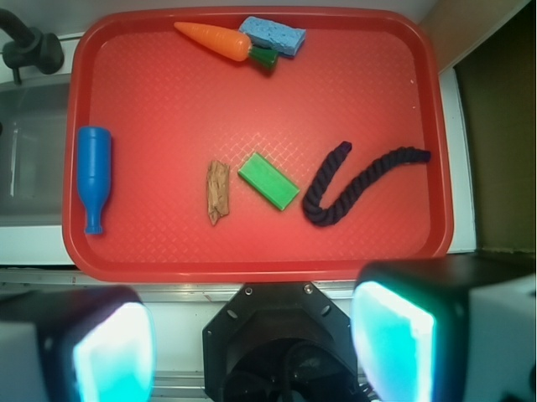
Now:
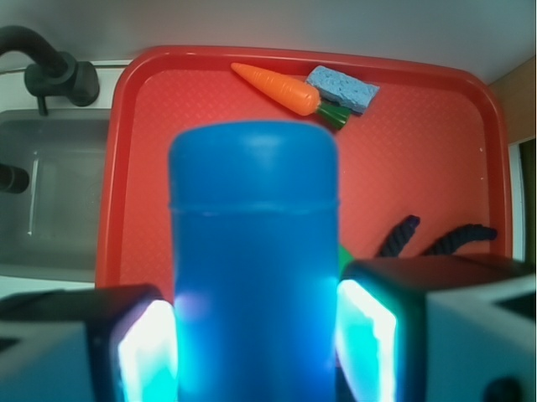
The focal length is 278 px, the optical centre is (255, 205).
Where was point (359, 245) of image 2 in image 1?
[298, 173]
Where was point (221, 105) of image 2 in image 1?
[167, 60]
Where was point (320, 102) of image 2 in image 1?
[251, 46]
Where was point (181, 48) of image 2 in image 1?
[130, 14]
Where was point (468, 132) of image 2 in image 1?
[397, 66]
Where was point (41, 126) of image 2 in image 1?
[20, 98]
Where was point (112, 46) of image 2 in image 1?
[73, 20]
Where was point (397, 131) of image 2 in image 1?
[327, 69]
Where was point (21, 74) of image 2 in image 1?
[0, 54]
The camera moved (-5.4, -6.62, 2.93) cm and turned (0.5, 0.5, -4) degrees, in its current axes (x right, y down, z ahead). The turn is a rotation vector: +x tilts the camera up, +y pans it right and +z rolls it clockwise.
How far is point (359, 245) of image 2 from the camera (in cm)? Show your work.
Same point in image 1: (298, 173)
Lens distortion: small
Corrected for the turn = (298, 173) rotated by (-0.5, -0.5, 4) degrees = (298, 178)
Shift in y = 178 - 245 = -67 px
Pixels from centre = 178 - 205 = -27 px
Depth = (focal length × move down - pixels from centre × move ahead) / shift = (278 × (-6.62) - (-27) × 2.93) / (-67) = (-1840.36 - (-79.11)) / (-67) = -1761.25 / (-67) = 26.3 cm
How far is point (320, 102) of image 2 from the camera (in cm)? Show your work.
Same point in image 1: (251, 46)
Lens distortion: small
Corrected for the turn = (251, 46) rotated by (-0.5, -0.5, 4) degrees = (260, 49)
Shift in x = 260 - 320 = -60 px
Pixels from centre = 260 - 255 = 5 px
Depth = (focal length × move right - pixels from centre × move ahead) / shift = (278 × (-5.4) - 5 × 2.93) / (-60) = (-1501.2 - 14.65) / (-60) = -1515.85 / (-60) = 25.3 cm
